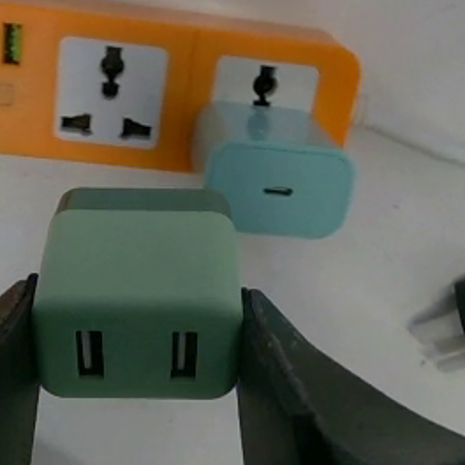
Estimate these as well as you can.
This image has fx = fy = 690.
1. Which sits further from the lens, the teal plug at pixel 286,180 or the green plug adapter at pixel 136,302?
teal plug
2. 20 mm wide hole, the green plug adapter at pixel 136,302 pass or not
No
